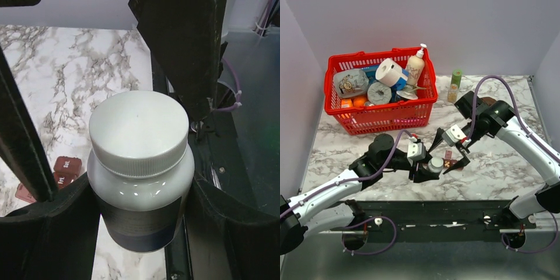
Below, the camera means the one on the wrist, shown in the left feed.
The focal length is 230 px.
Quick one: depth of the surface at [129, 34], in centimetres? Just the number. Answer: 61.8
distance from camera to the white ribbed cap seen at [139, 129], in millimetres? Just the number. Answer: 84
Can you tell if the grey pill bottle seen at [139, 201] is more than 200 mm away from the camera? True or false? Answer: false
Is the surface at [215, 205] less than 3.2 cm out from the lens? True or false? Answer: false
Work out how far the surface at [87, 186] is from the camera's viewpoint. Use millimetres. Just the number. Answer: 109
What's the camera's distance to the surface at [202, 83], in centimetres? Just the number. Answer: 10.8
